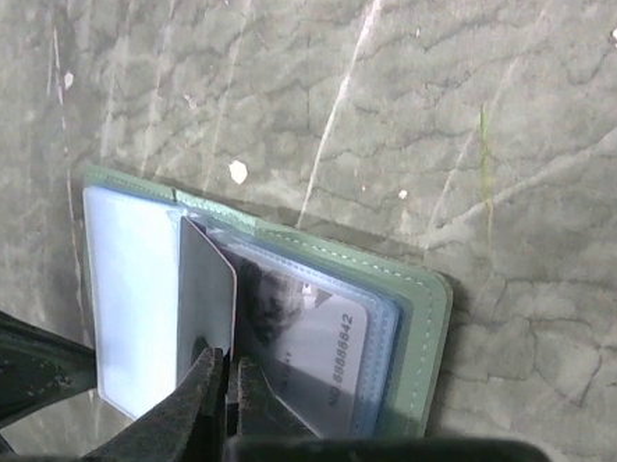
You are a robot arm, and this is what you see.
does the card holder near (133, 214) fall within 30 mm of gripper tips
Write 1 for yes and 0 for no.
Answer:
0
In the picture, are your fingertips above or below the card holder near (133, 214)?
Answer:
below
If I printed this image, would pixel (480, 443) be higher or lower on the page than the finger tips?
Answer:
lower
